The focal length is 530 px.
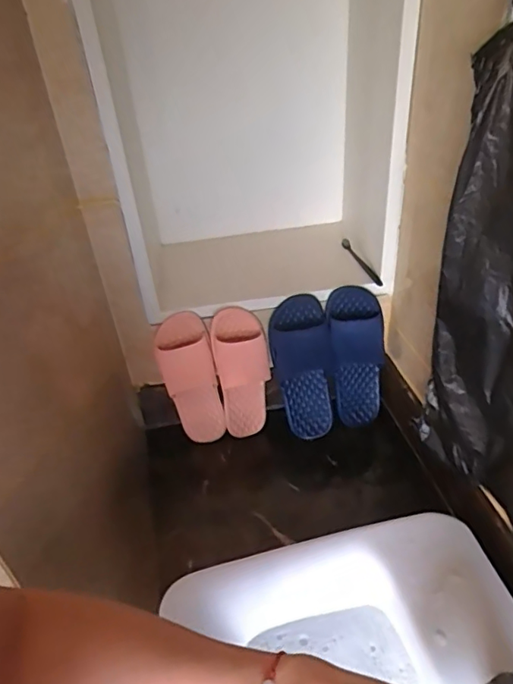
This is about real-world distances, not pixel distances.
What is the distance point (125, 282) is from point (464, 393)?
1.838 feet

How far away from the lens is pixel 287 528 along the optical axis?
2.834 ft

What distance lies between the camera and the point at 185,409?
100.7cm

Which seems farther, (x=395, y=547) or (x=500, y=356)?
(x=395, y=547)

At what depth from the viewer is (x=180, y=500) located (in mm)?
931

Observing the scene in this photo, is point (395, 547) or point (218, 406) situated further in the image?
point (218, 406)

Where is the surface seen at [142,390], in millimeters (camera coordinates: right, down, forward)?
(-223, 94, 1024)

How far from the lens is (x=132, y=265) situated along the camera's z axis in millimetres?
872

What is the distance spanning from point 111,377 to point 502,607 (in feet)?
2.333

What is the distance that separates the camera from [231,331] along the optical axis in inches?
37.49

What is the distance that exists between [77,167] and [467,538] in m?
0.745

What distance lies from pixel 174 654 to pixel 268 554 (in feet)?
1.355

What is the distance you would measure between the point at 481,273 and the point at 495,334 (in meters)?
0.073

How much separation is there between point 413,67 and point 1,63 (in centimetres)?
53.5

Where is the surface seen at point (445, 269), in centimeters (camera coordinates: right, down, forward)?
(22.3, -8.5, 62.0)

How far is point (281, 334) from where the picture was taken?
0.956 metres

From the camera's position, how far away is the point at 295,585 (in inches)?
28.28

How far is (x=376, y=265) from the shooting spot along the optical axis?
96.7 centimetres

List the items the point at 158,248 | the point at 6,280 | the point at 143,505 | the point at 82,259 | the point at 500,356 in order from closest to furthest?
the point at 500,356 < the point at 6,280 < the point at 82,259 < the point at 143,505 < the point at 158,248

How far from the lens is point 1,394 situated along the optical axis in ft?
2.404

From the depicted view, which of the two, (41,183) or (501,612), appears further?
(41,183)

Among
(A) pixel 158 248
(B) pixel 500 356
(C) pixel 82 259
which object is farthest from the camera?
(A) pixel 158 248

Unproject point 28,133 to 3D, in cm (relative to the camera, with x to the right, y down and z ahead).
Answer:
(-28.6, -26.1, 65.8)
